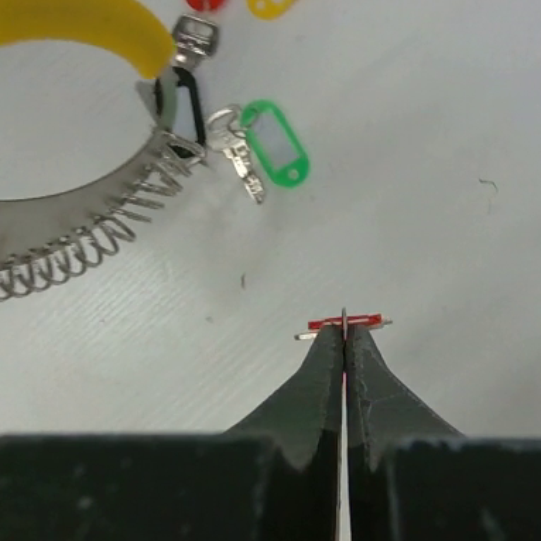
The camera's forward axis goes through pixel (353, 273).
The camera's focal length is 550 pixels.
camera frame is x right, y up, z backward. where is the green-tagged key, in cm?
(-4.1, 6.8, -28.5)

